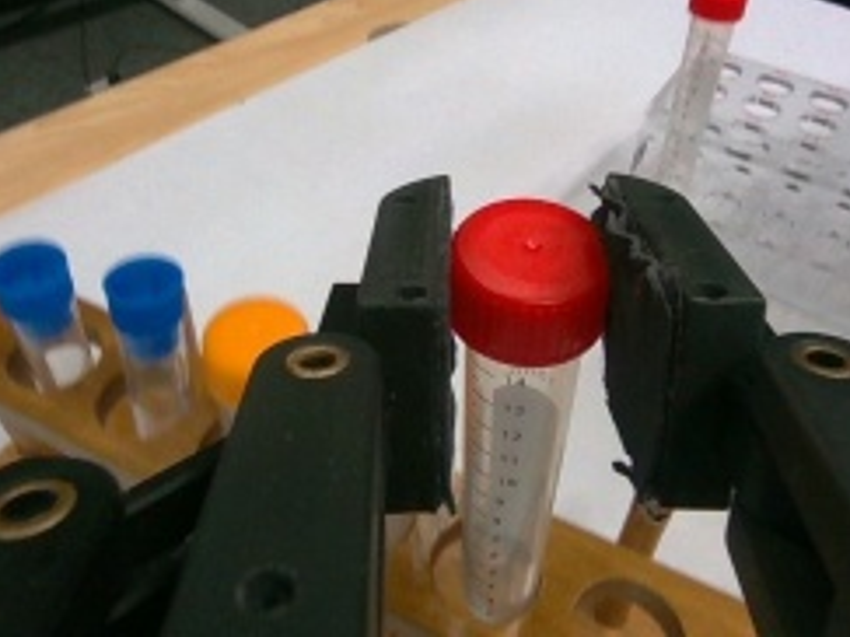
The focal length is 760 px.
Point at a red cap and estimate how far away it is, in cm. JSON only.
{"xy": [529, 274], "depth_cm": 8.9}
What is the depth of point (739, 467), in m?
0.076
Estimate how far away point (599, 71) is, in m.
0.489
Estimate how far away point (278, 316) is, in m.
0.152
